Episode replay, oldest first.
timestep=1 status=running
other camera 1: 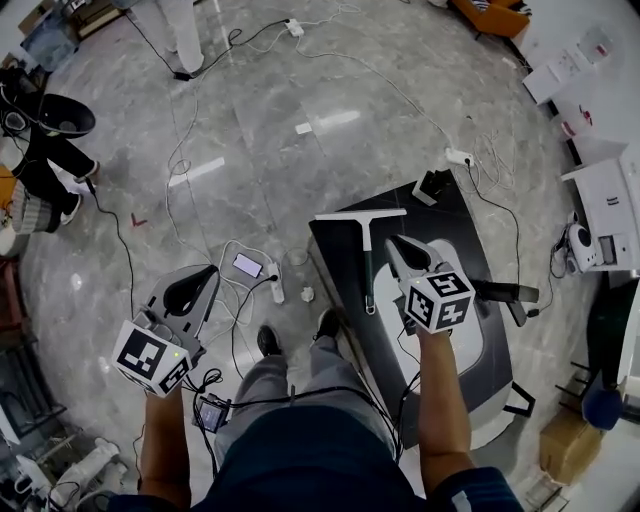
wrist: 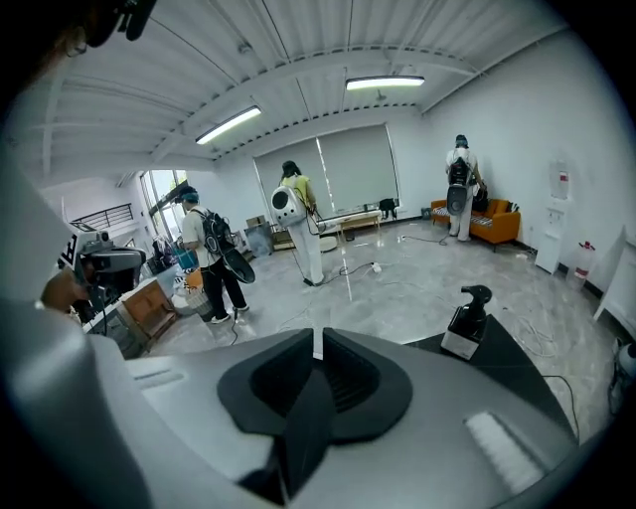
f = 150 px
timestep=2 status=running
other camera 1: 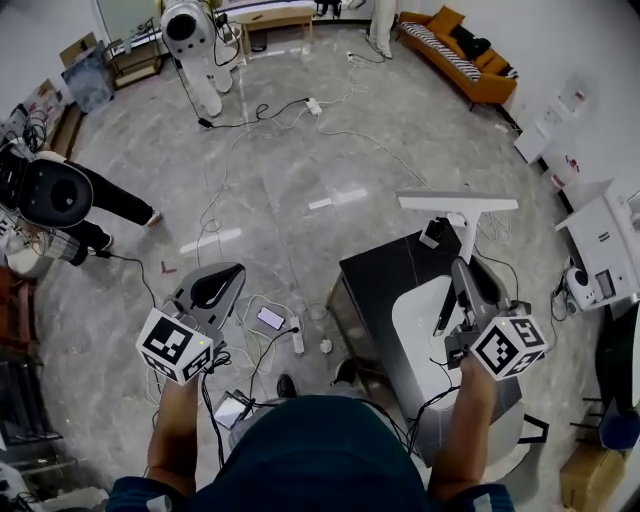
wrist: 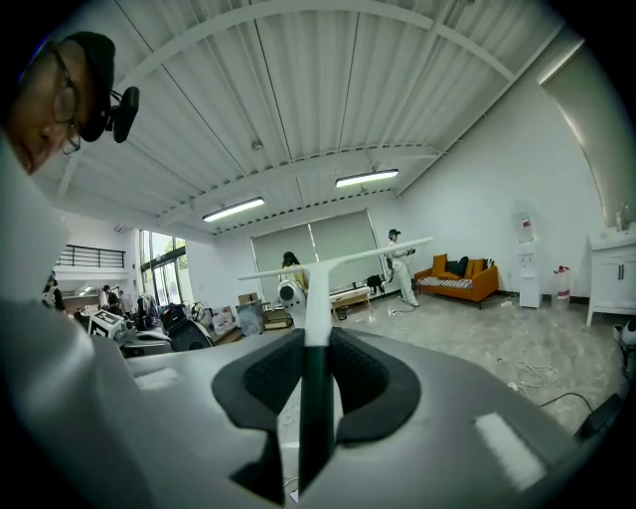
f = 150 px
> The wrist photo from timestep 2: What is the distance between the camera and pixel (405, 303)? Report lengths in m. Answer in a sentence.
Pixel (405, 303) sits about 2.99 m away.
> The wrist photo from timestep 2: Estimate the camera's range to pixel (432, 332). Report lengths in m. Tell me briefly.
Roughly 1.65 m.
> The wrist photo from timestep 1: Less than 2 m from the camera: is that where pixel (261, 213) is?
Nope
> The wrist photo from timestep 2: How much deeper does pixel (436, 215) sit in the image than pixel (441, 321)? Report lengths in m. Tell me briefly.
Roughly 1.04 m.
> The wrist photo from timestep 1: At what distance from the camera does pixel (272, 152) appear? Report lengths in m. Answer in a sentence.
It's about 3.39 m away.
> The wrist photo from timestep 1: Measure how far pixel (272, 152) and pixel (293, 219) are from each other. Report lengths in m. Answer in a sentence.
That's roughly 3.06 m.
